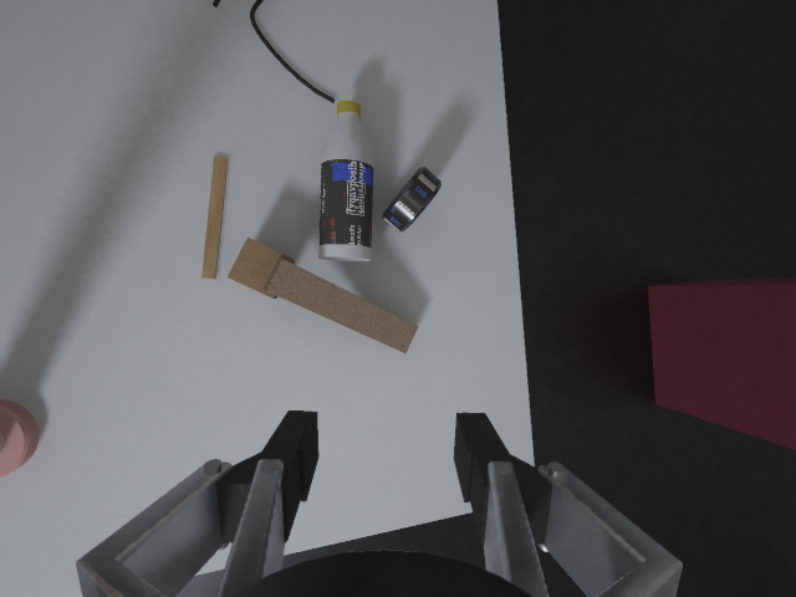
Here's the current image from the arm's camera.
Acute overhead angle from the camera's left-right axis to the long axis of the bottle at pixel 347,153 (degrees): 88
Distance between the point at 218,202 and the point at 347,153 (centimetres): 17.7
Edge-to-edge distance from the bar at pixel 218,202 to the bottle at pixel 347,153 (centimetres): 11.8
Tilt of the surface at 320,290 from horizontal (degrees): 16
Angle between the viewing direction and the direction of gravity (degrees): 12
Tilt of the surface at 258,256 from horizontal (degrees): 0
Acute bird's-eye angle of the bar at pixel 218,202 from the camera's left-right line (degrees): 84
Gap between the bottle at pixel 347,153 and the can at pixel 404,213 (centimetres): 1.3
